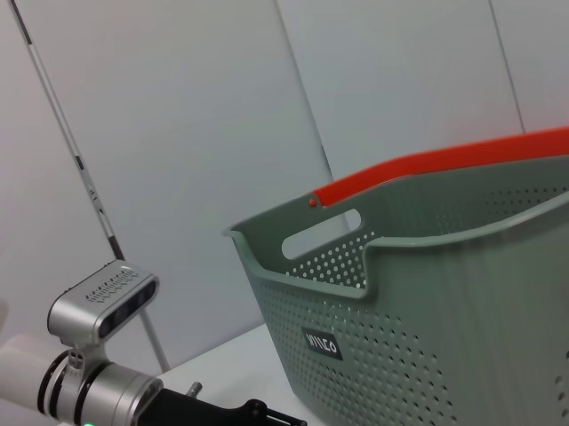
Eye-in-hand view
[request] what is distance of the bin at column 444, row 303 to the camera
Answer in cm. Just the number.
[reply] 28.9
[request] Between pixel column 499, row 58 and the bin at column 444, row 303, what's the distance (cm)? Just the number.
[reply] 35.1
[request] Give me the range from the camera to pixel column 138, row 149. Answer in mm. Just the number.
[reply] 766
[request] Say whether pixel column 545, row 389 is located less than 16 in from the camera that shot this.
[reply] yes
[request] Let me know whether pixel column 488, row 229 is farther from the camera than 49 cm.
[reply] no
